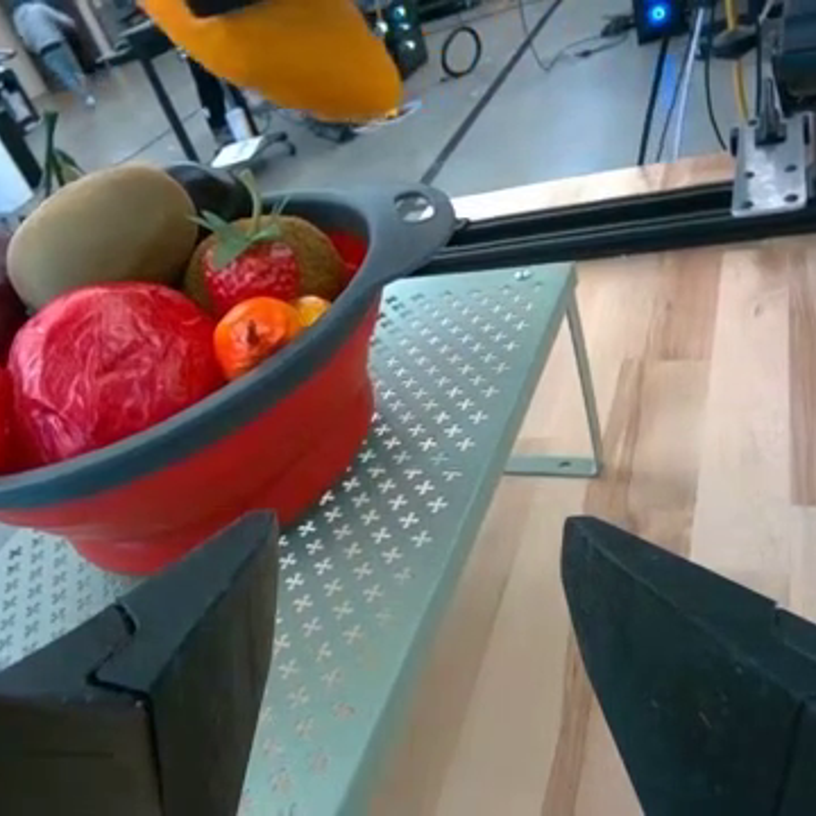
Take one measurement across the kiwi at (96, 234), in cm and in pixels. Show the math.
Physical size ≈ 6.2 cm
Opposite edges: (10, 249), (189, 218)
Size in pixels = √((189 − 10)² + (249 − 218)²) = 182 px
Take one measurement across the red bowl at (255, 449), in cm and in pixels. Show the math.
Physical size ≈ 16.2 cm
Opposite edges: (71, 538), (454, 225)
Size in pixels = √((454 − 71)² + (538 − 225)²) = 495 px
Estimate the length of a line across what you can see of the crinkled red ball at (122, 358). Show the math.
Physical size ≈ 6.1 cm
Opposite edges: (16, 392), (213, 330)
Size in pixels = √((213 − 16)² + (392 − 330)²) = 207 px
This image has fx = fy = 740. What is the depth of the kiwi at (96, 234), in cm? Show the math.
Distance from the camera = focal length × physical size ÷ size in pixels = 740 × 6.2 ÷ 182 = 25.2 cm
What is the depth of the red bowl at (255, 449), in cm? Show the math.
Distance from the camera = focal length × physical size ÷ size in pixels = 740 × 16.2 ÷ 495 = 24.2 cm
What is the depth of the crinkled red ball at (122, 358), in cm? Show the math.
Distance from the camera = focal length × physical size ÷ size in pixels = 740 × 6.1 ÷ 207 = 21.8 cm
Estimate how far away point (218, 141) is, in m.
4.198
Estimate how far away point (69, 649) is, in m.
0.065
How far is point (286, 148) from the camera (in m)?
4.450
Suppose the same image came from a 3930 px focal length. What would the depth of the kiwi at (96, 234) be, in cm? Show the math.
Distance from the camera = focal length × physical size ÷ size in pixels = 3930 × 6.2 ÷ 182 = 133.9 cm
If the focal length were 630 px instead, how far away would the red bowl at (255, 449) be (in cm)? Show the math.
Distance from the camera = focal length × physical size ÷ size in pixels = 630 × 16.2 ÷ 495 = 20.6 cm
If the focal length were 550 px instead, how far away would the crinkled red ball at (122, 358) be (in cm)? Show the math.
Distance from the camera = focal length × physical size ÷ size in pixels = 550 × 6.1 ÷ 207 = 16.2 cm
